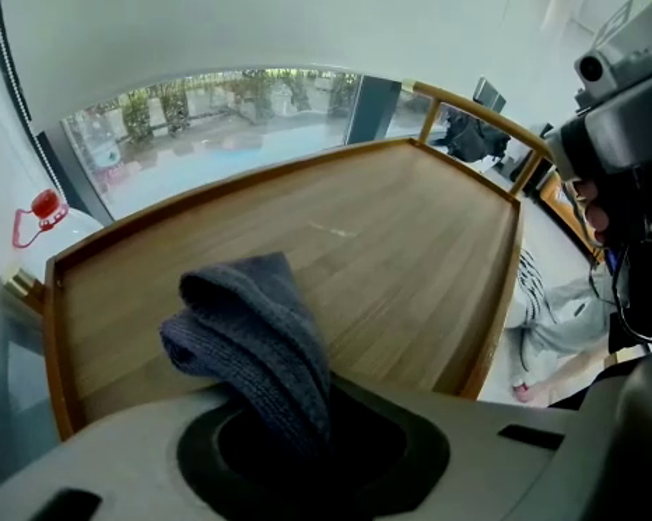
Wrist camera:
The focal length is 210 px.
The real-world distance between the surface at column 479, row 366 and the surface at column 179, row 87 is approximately 29 inches.
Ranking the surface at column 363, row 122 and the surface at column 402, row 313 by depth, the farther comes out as the surface at column 363, row 122.
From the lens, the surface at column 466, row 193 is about 13 inches away.
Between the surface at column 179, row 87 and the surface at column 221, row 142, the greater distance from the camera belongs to the surface at column 221, row 142.
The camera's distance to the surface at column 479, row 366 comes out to 5 inches.
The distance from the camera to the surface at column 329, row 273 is 7 inches.
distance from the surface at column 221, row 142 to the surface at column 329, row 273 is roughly 24 inches
